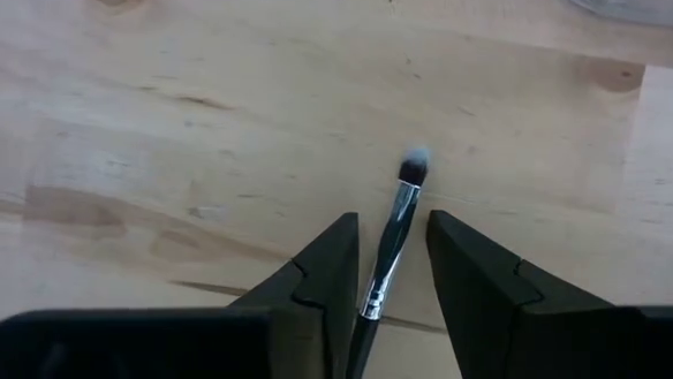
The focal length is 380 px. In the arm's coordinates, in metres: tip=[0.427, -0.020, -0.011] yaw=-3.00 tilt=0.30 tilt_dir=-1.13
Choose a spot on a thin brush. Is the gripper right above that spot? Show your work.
Thin brush: pixel (413, 169)
Going straight down, the gripper lands at: (403, 232)
Gap right in the picture ~ 0.003 m
Gap up in the picture ~ 0.018 m
Picture right, in the arm's axes = (cos(yaw), sin(yaw)) = (cos(-3.00), sin(-3.00)) = (-0.990, -0.141)
Picture up, in the arm's axes = (-sin(yaw), cos(yaw)) = (0.141, -0.990)
Move = gap right * picture right + gap up * picture up = 0.003 * (-0.990, -0.141) + 0.018 * (0.141, -0.990) = (0.000, -0.018) m
Goal = tip + move = (0.427, -0.020) + (0.000, -0.018) = (0.427, -0.038) m
Length of the move = sqrt(0.000**2 + (-0.018)**2) = 0.018 m
Lined up (within 0.02 m)? 0.018 < 0.02, so yes
